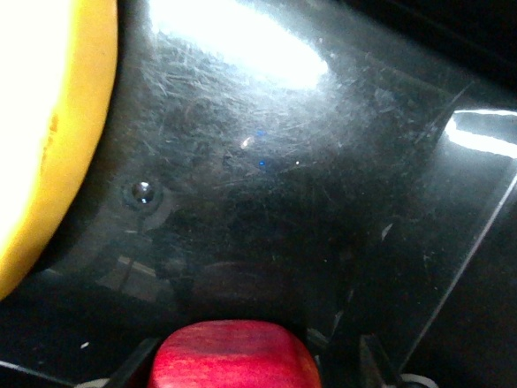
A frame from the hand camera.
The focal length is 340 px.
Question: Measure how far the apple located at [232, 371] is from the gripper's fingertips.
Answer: 1.6 inches.

